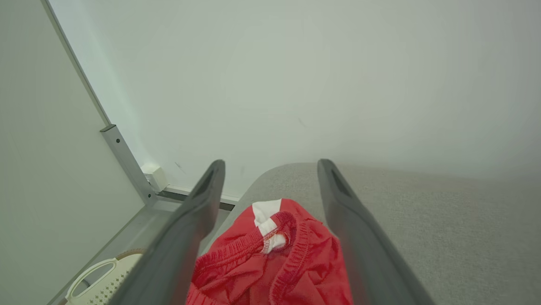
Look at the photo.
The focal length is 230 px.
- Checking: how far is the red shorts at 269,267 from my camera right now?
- 22.9 cm.
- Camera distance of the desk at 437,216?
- 27.2 cm.
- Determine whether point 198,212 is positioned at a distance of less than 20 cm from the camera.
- Yep.
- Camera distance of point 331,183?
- 9.9 cm.
